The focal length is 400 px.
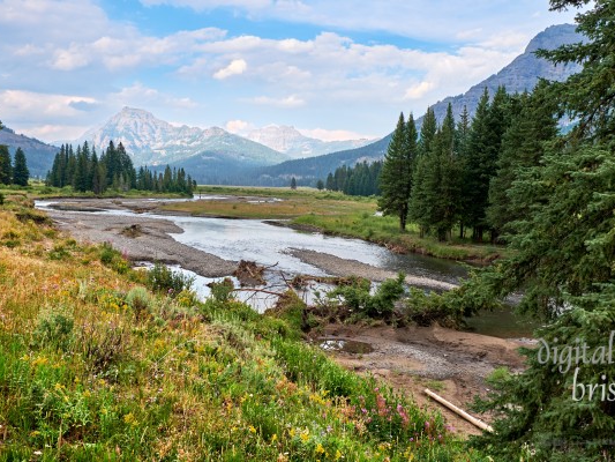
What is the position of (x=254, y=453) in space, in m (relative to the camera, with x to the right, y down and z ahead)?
(-0.63, 2.65, 4.79)

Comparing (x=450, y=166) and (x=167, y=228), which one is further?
(x=167, y=228)

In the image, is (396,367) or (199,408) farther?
(396,367)

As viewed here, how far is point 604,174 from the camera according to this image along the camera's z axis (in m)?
4.40

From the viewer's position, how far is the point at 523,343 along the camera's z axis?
1647 cm

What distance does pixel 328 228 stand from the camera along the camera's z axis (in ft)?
201

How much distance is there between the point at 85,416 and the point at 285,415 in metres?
2.61

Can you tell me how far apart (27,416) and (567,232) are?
6834 millimetres

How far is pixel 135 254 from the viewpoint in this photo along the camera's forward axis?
1314 inches

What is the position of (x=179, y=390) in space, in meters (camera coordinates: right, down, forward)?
(-1.76, 2.20, 5.58)

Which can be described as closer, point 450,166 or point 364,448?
point 364,448

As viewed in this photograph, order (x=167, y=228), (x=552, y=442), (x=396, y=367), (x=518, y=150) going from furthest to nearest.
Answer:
(x=167, y=228) → (x=518, y=150) → (x=396, y=367) → (x=552, y=442)

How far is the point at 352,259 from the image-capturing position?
3817cm

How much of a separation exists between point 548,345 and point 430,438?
137 inches

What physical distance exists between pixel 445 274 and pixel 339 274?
30.7ft

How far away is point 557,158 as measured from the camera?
536 centimetres

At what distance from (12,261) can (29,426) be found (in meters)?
9.49

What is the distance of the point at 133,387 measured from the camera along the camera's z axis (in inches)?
214

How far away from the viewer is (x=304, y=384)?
28.4 ft

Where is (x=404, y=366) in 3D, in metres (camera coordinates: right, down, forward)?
(3.35, 4.66, 13.64)

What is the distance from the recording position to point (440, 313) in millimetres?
19140

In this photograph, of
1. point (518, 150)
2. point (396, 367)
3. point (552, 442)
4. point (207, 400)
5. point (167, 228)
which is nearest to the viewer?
point (552, 442)

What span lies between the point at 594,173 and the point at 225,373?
5847mm
